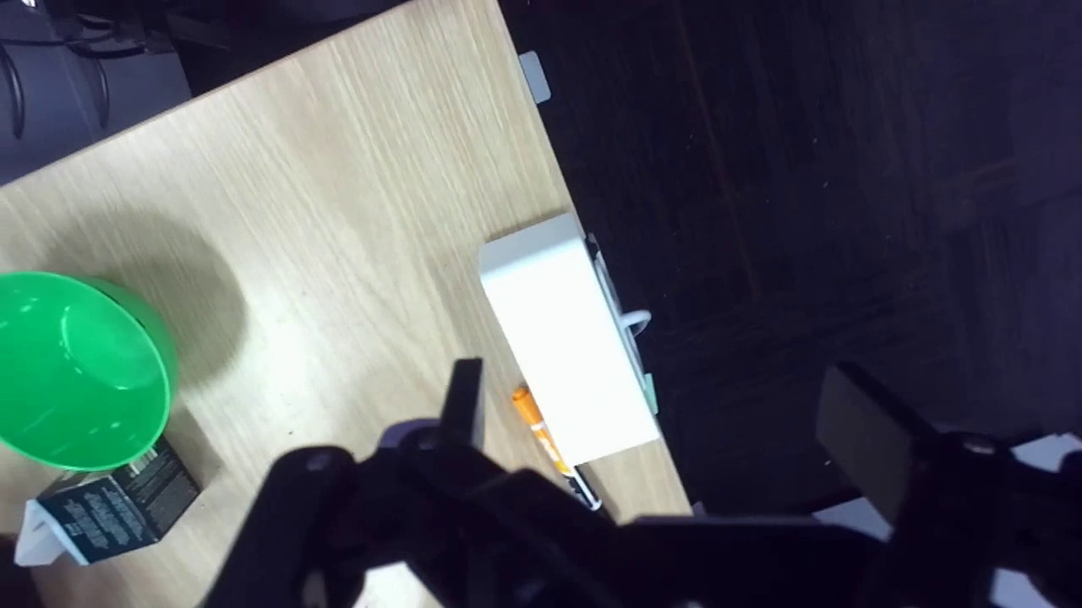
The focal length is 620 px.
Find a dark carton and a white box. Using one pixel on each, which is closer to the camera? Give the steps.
Dark carton: at (122, 507), depth ~ 48.4 cm
White box: at (566, 342), depth ~ 43.7 cm
Comparison: 43.7 < 48.4
Closer: white box
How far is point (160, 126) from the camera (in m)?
0.442
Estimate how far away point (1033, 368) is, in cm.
132.2
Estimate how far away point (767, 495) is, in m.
1.443
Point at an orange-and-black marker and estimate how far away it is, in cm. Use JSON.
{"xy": [545, 435], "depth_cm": 50.5}
